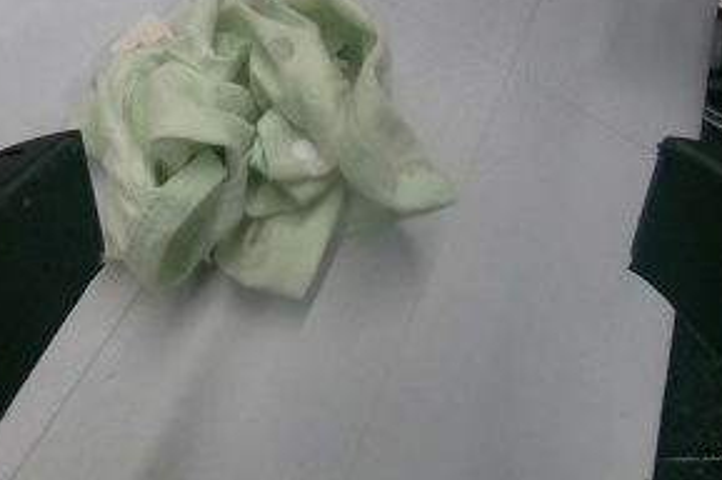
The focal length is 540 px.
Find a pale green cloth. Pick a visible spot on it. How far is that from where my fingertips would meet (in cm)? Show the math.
Where the fingertips would meet: pixel (354, 179), depth: about 10.8 cm
Pale green cloth: pixel (253, 146), depth: about 18.2 cm
Forward = object depth - fingertip depth = 18.2 - 10.8 = 7.4 cm
Right of the fingertips: about -3.0 cm
Down from the fingertips: about -1.4 cm
Distance = sqrt(forward^2 + right^2 + down^2) = sqrt(7.4^2 + (-3.0)^2 + (-1.4)^2) = 8.1 cm
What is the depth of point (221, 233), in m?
0.175
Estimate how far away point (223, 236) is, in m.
0.189
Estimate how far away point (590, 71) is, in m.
0.288
